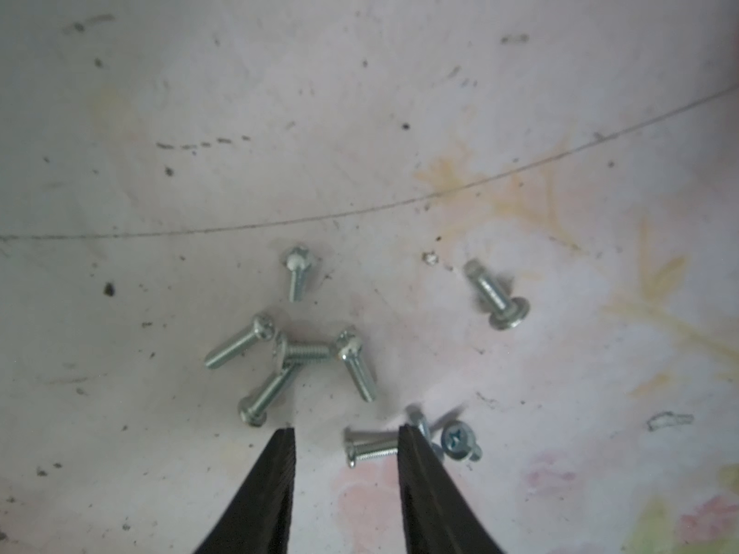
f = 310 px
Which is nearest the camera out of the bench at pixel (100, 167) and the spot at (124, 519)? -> the bench at pixel (100, 167)
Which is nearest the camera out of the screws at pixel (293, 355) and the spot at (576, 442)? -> the screws at pixel (293, 355)
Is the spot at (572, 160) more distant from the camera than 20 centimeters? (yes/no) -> no
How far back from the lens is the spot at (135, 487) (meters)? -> 0.102 meters
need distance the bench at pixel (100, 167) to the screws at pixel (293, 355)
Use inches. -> 2.5 inches
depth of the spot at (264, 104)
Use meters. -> 0.068 meters
